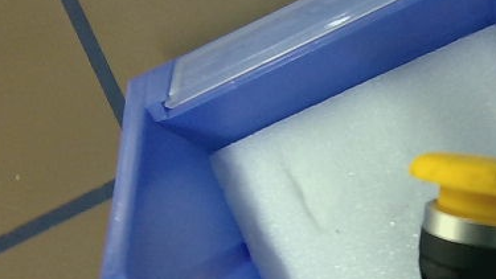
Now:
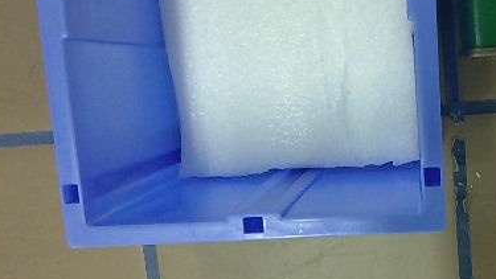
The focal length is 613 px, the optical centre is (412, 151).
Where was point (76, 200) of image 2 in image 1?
out of view
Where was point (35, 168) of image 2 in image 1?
out of view
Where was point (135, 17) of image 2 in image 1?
out of view
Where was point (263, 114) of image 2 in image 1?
out of view
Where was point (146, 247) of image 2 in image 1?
out of view
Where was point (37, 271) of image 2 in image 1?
out of view
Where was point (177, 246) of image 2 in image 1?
out of view
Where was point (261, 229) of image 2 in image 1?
out of view
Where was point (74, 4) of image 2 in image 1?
out of view
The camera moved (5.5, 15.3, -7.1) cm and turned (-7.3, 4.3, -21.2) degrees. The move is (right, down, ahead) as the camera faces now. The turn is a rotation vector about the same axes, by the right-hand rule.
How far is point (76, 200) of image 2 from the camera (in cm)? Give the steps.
Match in image 1: out of view, so can't triangulate
Depth by eye ≈ 32.4 cm
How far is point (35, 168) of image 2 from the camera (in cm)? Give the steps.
Match in image 1: out of view, so can't triangulate
Depth by eye ≈ 46.3 cm
